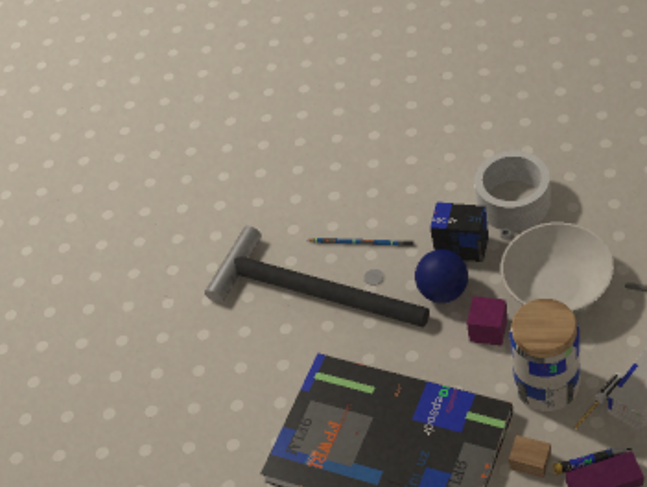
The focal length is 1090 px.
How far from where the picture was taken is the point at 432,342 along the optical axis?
132.4 centimetres

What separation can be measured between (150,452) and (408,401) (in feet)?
1.031

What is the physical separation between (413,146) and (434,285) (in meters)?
0.285

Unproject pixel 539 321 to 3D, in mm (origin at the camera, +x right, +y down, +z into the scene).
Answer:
(232, 84, 1159)

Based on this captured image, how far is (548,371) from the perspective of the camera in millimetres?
1161

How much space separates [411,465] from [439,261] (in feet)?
0.841

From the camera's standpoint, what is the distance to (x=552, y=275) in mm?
1346

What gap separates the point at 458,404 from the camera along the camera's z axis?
4.065 feet

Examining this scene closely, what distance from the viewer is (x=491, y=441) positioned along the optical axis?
3.943 feet

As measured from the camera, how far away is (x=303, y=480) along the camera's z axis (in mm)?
1218

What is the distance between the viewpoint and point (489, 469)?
1195 mm

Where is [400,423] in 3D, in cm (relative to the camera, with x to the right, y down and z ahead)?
(8.8, 20.6, 123.9)

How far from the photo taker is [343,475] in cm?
121.2

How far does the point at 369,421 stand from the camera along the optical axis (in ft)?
4.095

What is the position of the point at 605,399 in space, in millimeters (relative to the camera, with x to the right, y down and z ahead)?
(322, 178, 1220)
